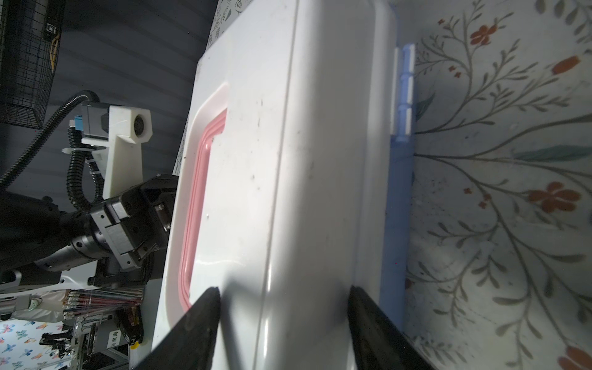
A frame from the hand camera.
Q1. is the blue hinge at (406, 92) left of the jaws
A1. nope

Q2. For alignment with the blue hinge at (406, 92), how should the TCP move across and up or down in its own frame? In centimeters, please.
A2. right: 6.2, then up: 7.8

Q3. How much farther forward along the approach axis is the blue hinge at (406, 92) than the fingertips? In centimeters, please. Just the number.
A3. 4.9

